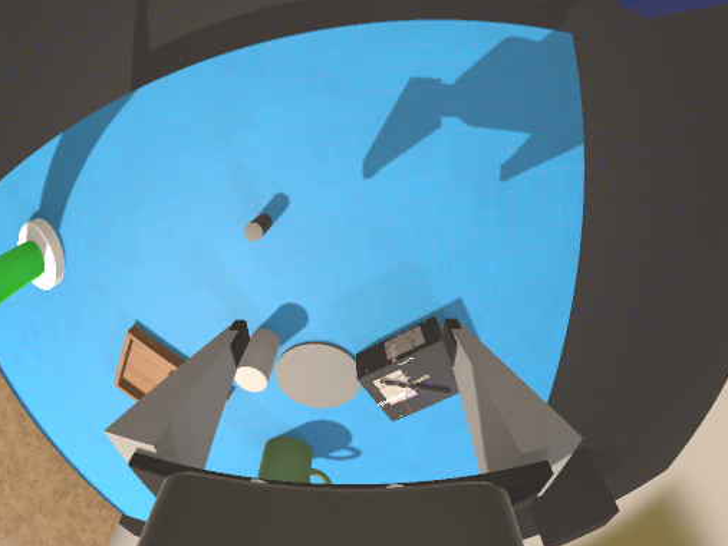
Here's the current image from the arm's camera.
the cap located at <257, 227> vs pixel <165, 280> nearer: The cap located at <257, 227>.
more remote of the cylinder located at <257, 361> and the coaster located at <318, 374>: The coaster.
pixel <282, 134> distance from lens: 23.2 centimeters.
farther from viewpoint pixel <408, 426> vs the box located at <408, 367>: Pixel <408, 426>.
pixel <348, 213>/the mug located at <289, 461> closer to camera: Pixel <348, 213>.
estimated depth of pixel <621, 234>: 119.0 centimeters.
